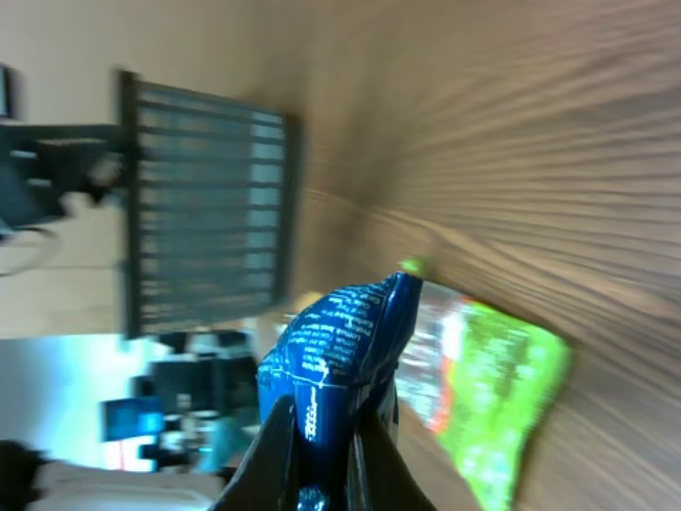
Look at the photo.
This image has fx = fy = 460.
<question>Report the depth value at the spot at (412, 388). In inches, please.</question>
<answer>16.3</answer>
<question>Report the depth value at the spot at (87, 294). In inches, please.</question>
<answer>38.6</answer>
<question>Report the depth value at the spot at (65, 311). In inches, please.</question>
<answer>38.4</answer>
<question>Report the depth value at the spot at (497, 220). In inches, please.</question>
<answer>13.4</answer>
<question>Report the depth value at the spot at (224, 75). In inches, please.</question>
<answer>39.6</answer>
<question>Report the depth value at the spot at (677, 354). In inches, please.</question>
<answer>9.0</answer>
